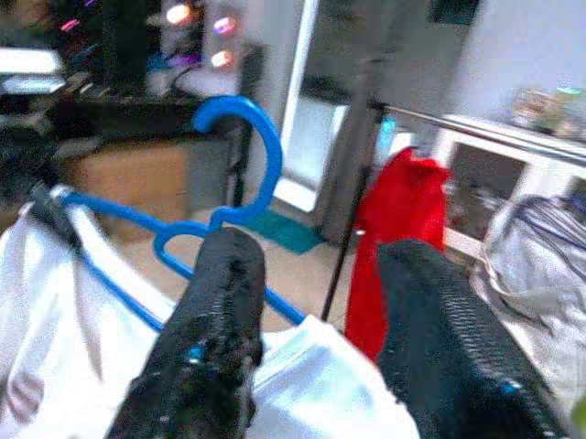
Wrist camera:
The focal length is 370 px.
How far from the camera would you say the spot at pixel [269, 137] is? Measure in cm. 21.6 centimeters.
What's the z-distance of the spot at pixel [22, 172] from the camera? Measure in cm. 27.2 centimeters.
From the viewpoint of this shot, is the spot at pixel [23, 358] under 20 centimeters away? No.
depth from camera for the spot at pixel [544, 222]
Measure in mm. 803 millimeters.
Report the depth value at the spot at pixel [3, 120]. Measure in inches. 9.9 inches.
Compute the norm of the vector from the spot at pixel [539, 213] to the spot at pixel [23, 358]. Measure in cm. 93.4 centimeters.
